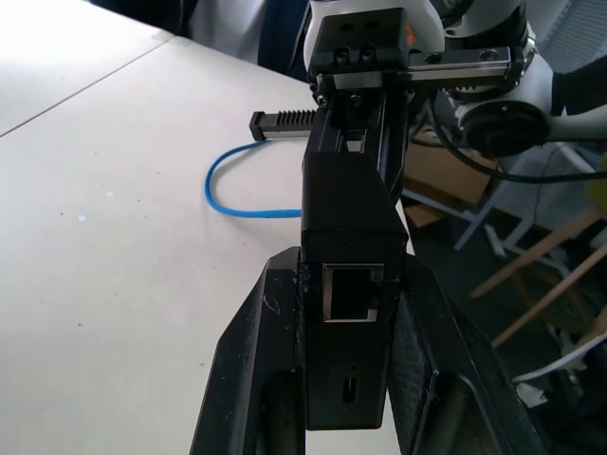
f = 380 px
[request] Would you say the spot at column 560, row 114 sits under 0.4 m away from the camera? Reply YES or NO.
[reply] YES.
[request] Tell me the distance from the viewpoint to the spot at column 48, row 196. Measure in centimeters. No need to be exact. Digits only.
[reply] 28
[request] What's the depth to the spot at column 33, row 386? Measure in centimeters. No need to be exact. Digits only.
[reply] 18
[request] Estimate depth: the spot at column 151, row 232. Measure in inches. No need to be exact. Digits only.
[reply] 11
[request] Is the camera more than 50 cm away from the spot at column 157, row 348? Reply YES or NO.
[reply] NO.
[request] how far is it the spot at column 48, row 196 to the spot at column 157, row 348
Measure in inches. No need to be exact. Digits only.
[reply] 6
